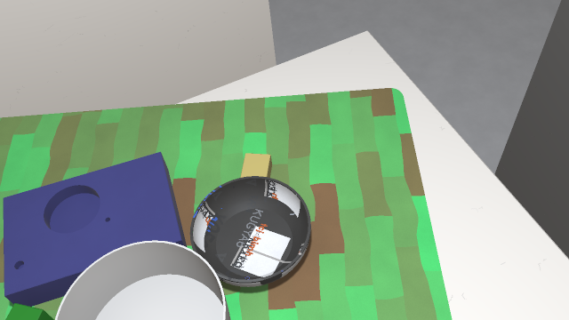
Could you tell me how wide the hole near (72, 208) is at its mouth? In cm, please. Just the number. 4.6
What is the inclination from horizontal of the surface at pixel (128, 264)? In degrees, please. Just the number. 87
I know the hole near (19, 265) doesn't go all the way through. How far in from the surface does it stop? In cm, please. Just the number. 0.6
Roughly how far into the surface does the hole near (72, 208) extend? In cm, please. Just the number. 1.2
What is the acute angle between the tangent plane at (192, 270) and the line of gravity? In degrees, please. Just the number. 5
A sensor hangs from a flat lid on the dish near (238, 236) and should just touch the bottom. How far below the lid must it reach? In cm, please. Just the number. 2.5
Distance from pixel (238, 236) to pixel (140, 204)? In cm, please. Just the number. 8.4
